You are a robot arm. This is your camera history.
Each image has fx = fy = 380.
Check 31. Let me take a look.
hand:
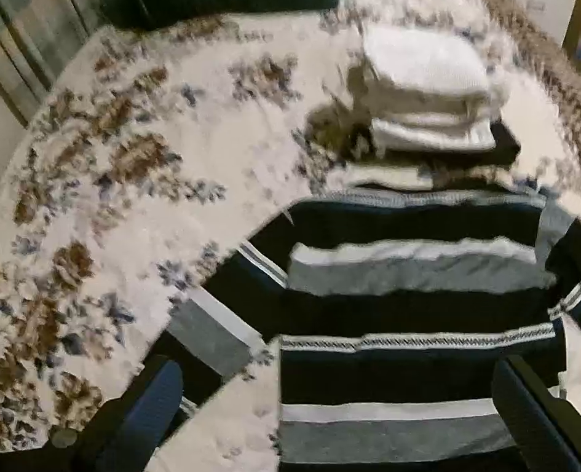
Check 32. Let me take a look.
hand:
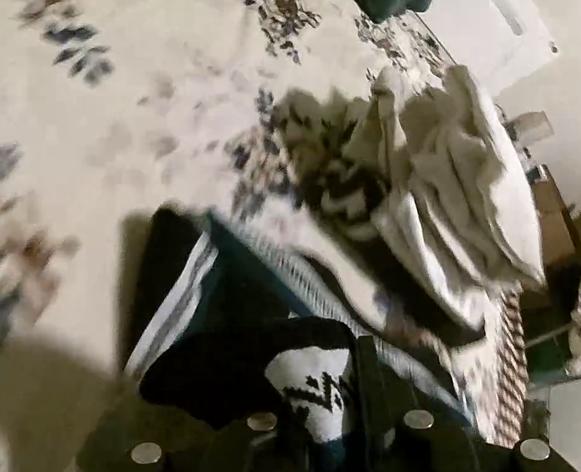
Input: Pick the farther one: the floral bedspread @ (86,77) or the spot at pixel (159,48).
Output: the spot at pixel (159,48)
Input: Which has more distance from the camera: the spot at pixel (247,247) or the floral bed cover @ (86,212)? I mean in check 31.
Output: the floral bed cover @ (86,212)
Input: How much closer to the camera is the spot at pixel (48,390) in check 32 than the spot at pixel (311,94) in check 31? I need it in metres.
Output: 0.615m
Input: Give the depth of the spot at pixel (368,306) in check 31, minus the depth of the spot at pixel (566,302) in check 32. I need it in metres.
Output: -1.056m
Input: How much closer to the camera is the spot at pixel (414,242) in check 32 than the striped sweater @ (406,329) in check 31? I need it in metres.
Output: 0.153m
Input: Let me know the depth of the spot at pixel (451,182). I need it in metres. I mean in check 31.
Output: 0.617m
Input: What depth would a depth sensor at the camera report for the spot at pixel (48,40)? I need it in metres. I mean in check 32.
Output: 0.246m
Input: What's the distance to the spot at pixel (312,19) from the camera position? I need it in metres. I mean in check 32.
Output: 0.575m
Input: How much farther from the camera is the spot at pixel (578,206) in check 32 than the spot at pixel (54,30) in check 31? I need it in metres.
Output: 0.627m
